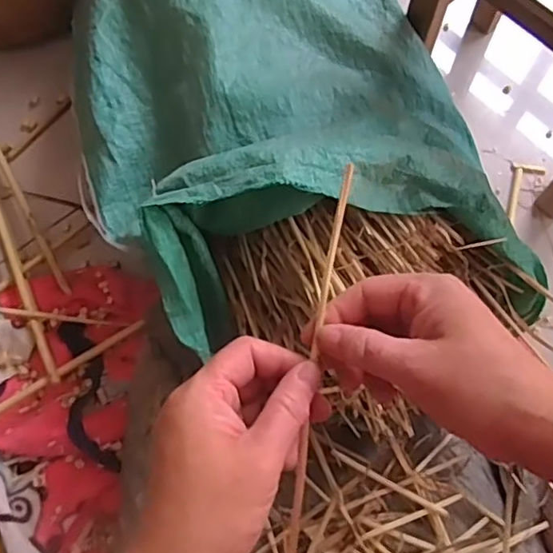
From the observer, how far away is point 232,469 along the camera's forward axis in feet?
0.942

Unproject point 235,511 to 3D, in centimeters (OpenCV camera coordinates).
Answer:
(-1.6, 10.1, 28.1)

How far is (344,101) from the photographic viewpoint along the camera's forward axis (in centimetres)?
62.3

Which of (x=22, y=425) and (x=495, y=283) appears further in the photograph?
(x=22, y=425)

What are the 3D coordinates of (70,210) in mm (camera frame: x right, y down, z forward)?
(-272, -92, 827)

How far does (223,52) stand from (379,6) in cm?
22.7

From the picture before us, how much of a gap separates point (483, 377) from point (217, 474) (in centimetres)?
12.7

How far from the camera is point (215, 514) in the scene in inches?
11.00

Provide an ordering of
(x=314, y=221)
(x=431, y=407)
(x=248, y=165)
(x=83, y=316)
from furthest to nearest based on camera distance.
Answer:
1. (x=83, y=316)
2. (x=314, y=221)
3. (x=248, y=165)
4. (x=431, y=407)

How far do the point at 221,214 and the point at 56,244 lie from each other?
317 mm

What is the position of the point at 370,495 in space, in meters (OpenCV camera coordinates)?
(0.102, 0.226, 0.657)

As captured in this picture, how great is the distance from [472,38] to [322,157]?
1.906 ft

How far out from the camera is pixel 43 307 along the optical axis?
2.560ft

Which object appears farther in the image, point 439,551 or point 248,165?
point 439,551

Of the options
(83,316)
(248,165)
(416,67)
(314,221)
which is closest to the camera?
(248,165)

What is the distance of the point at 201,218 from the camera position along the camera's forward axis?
59.9 cm

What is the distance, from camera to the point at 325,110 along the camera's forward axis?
0.622m

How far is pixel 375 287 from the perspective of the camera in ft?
1.040

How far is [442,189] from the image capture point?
0.581 metres

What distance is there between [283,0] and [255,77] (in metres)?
0.120

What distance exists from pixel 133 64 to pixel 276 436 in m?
0.558

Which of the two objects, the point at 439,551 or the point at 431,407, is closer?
the point at 431,407

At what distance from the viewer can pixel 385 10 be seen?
28.23 inches
